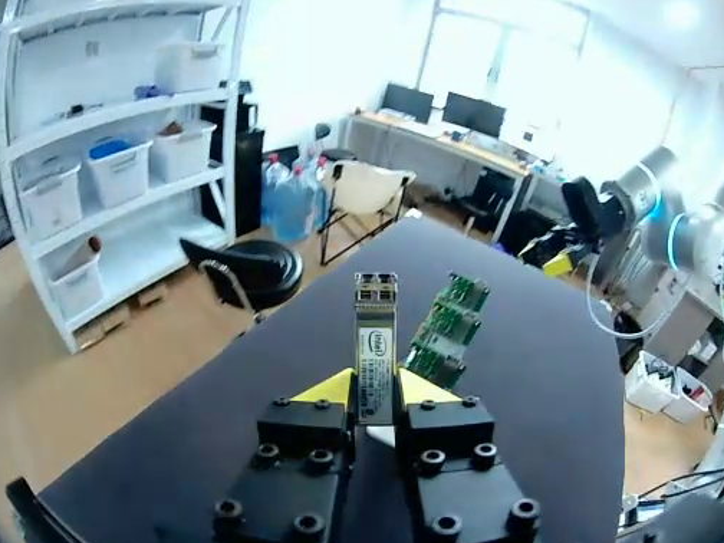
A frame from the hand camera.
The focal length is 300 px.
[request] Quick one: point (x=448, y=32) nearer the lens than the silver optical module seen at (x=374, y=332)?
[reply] no
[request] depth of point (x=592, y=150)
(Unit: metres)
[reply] 2.121 m
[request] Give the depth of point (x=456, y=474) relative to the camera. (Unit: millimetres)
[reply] 62 mm
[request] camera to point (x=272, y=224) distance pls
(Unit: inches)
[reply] 80.7 in
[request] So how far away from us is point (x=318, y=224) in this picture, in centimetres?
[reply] 215.8 cm
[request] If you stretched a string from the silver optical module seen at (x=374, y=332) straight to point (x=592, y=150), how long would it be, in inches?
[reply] 126.8 in
